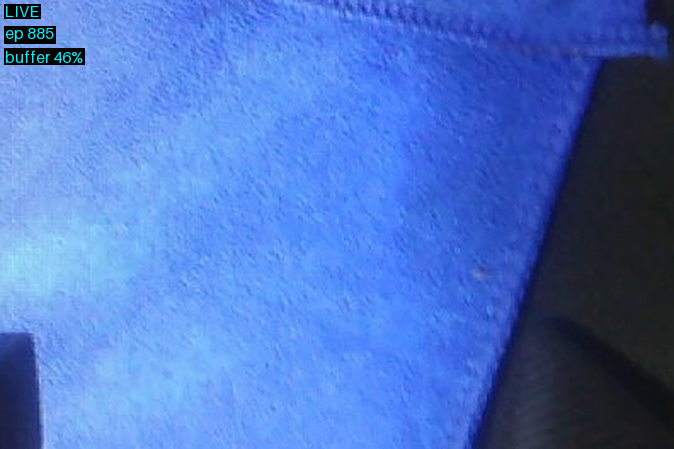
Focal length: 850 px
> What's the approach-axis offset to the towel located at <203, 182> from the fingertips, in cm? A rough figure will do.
10
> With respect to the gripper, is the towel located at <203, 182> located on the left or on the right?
left
